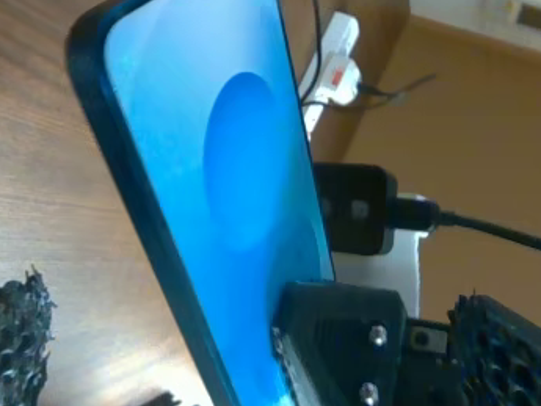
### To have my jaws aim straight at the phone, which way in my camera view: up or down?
It has to go up to point at the phone.

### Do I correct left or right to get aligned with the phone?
Going by the photo, left.

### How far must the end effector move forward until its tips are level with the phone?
0.9 in forward.

